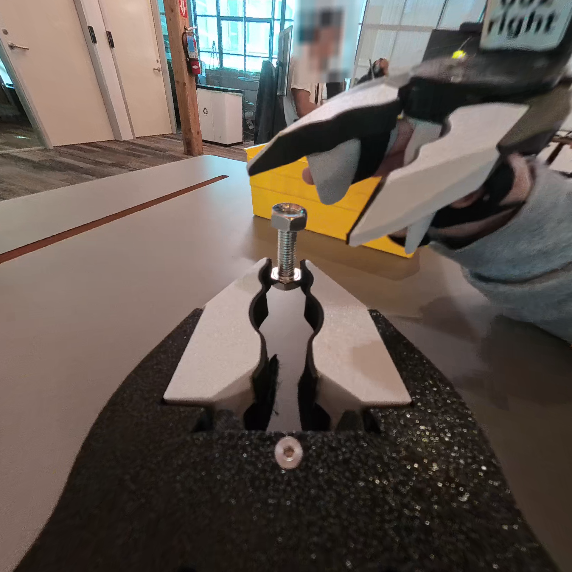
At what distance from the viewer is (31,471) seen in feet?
0.425

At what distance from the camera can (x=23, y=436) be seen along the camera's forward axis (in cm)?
14.1

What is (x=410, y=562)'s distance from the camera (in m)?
0.037

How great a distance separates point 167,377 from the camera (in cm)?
6.9

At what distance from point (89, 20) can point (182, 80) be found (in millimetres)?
1363

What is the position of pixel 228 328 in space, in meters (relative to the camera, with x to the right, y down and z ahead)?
(-0.021, 0.015, 0.086)

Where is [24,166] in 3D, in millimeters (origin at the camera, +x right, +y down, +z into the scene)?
(-2554, -1162, 2342)

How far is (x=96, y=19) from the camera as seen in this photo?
2.937 metres

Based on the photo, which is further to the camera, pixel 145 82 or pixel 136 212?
pixel 145 82

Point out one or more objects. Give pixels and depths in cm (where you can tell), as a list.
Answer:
- grey table (108,294): 23.7 cm
- silver hex nut (286,276): 13.1 cm
- yellow bin (312,198)
- silver bolt (287,239): 11.9 cm

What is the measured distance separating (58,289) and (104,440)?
0.258 metres

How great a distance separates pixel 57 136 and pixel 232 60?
3.610 m

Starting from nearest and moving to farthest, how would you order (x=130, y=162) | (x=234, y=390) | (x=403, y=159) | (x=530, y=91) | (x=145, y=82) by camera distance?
(x=234, y=390)
(x=530, y=91)
(x=403, y=159)
(x=130, y=162)
(x=145, y=82)

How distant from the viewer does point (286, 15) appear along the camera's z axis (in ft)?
13.593

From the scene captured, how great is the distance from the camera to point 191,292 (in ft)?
0.828

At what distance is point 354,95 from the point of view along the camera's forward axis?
0.460 feet

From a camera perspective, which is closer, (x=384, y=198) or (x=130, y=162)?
(x=384, y=198)

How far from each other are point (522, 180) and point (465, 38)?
533.7cm
